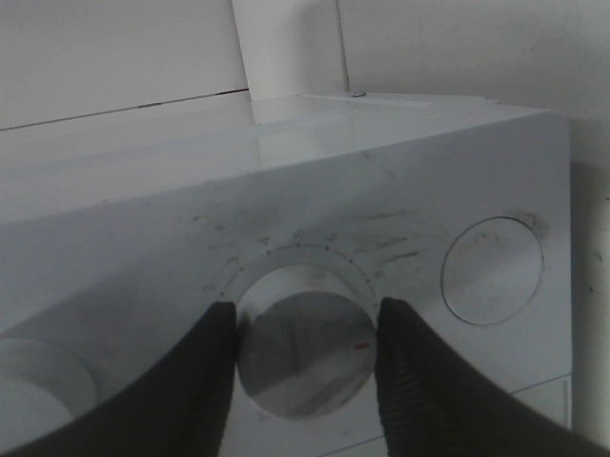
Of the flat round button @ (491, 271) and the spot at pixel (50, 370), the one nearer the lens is the spot at pixel (50, 370).
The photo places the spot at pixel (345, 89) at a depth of 15.4 inches.
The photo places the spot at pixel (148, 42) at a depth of 31.3 inches.
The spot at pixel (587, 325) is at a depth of 7.1 inches.
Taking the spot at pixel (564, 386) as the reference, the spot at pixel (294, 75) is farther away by 15.0 inches.
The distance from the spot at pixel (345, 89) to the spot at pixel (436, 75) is 5.9 inches.
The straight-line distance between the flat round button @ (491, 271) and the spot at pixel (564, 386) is 2.2 inches.
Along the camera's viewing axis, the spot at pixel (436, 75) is 9.8 inches out.
